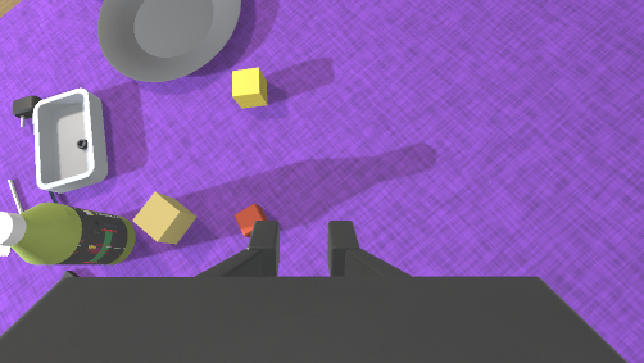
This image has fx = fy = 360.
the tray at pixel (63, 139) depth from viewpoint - 19 in
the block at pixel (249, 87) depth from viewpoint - 17 in
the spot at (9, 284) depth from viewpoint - 18 in
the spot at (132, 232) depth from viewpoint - 18 in
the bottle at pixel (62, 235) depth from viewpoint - 13 in
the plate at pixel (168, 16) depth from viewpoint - 20 in
